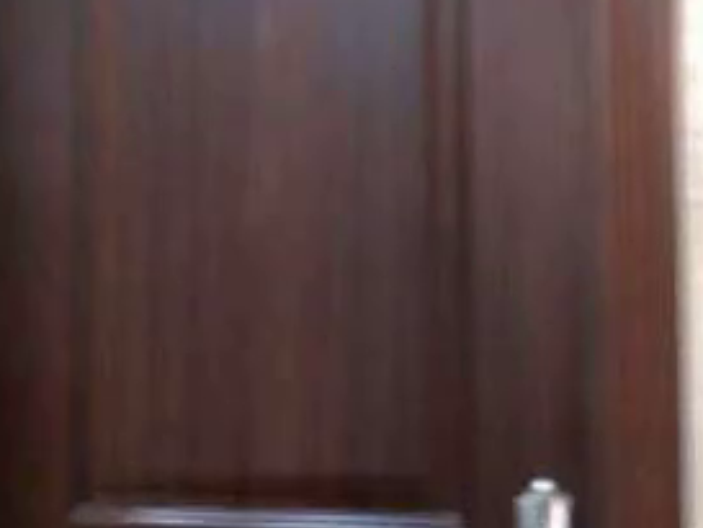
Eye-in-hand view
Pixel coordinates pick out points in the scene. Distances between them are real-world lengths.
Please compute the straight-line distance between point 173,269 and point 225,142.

Approximately 11.3 cm

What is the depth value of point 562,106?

Approximately 76.2 cm

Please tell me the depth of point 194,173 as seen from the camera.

Approximately 89.8 cm

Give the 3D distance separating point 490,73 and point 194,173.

Approximately 31.8 cm

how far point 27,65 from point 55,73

Approximately 4.0 cm

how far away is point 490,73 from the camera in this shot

Approximately 79.1 cm

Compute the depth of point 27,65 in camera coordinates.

Approximately 98.2 cm

